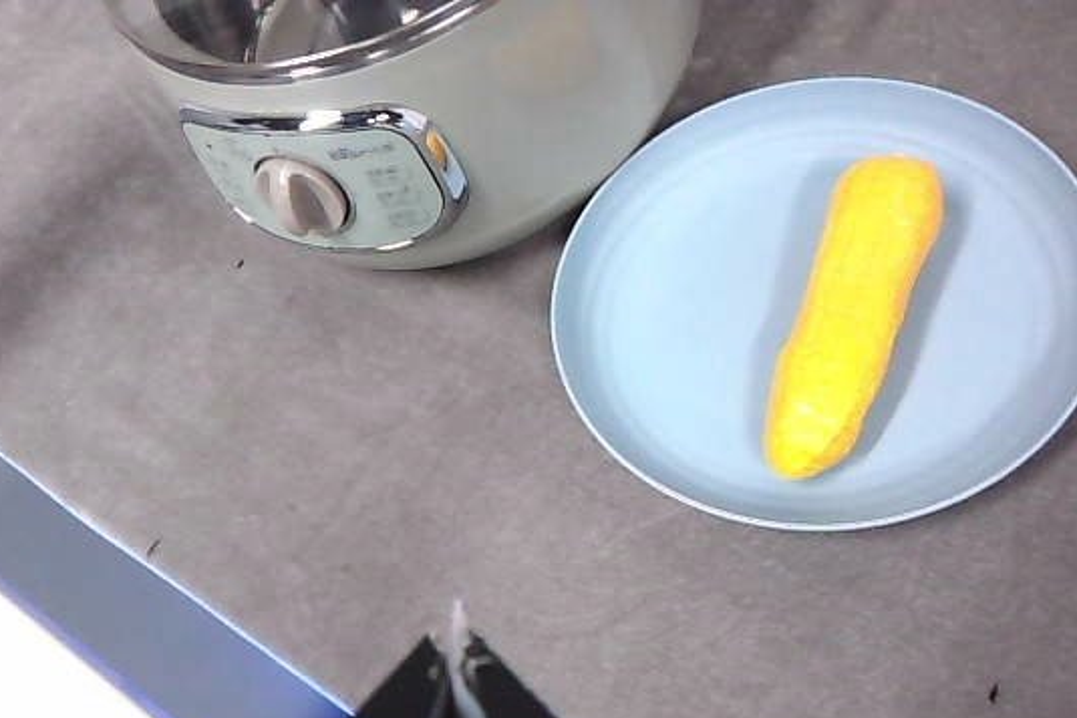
Input: Give me a length estimate for the corn located at (886, 202). A rough figure will do.
Output: The maximum extent of the corn located at (886, 202) is roughly 0.13 meters.
Input: quick check: the lid located at (242, 41) or the corn located at (886, 202) closer to cam?
Output: Between the lid located at (242, 41) and the corn located at (886, 202), the one more in the foreground is the corn.
